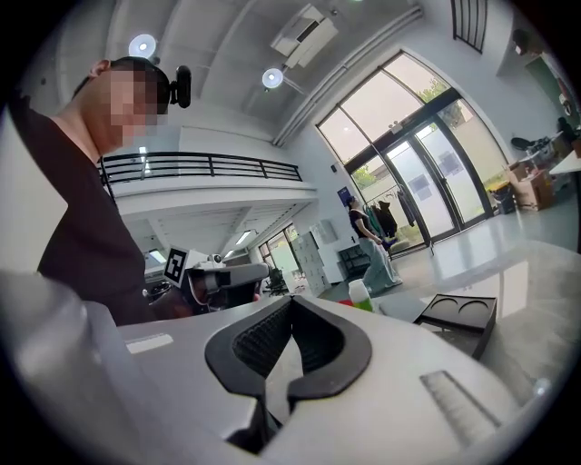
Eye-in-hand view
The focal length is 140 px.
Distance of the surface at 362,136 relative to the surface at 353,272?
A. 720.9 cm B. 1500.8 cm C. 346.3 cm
C.
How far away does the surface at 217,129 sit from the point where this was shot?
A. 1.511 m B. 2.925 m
B.
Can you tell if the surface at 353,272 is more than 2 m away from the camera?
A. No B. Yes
B.
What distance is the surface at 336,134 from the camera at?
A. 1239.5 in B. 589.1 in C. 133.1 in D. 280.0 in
C.
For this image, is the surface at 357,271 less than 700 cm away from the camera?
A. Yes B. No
A.
